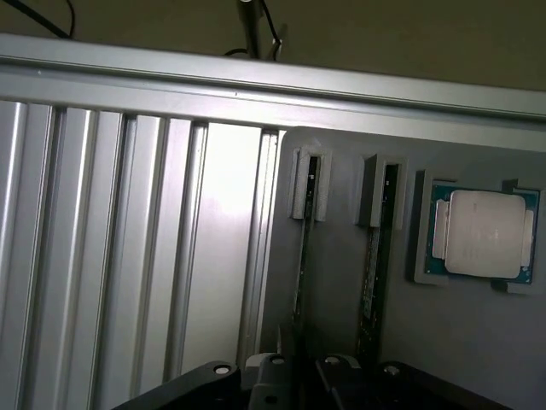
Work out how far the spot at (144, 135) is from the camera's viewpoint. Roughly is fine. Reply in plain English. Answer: The z-distance from the camera to the spot at (144, 135) is 19 cm.
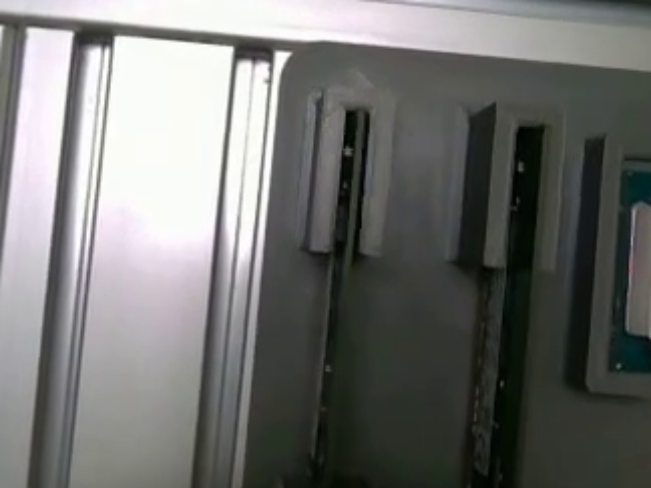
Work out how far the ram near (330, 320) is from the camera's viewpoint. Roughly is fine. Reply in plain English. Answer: The z-distance from the camera to the ram near (330, 320) is 18 cm.
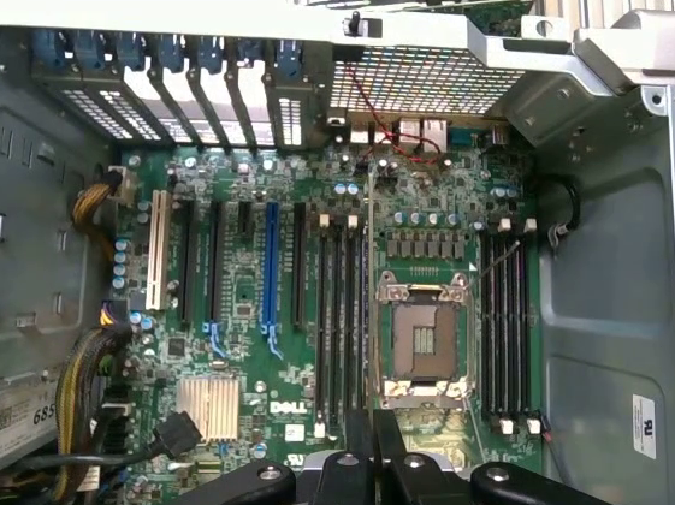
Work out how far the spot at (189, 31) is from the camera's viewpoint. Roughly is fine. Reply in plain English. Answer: The z-distance from the camera to the spot at (189, 31) is 21 cm.
